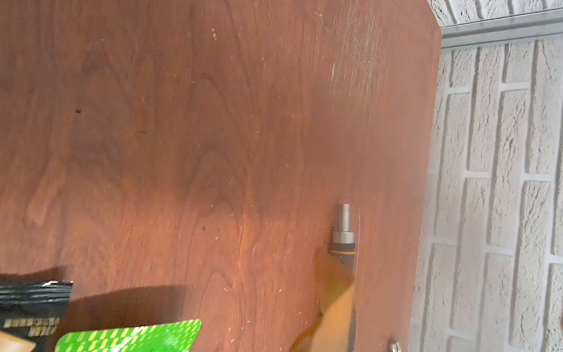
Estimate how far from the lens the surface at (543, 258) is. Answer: 531 millimetres
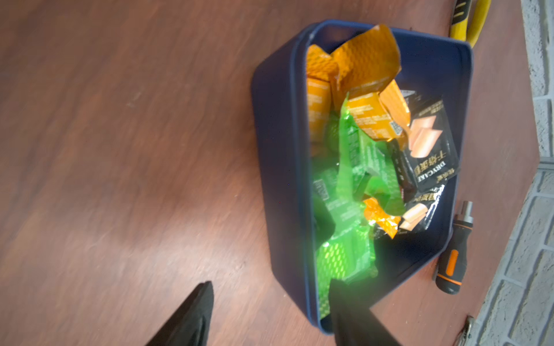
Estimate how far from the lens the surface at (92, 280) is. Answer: 113 millimetres
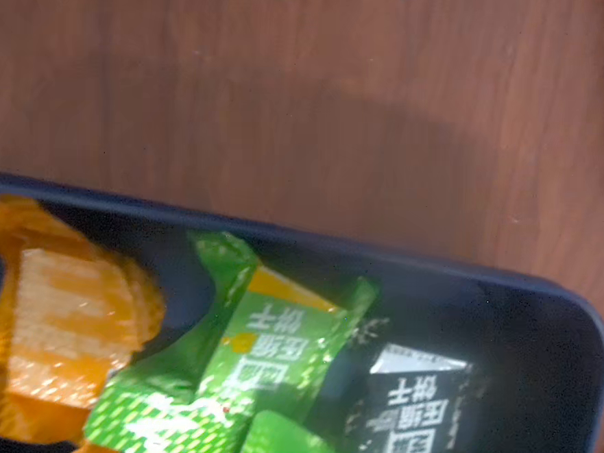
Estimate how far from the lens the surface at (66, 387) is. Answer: 132 millimetres
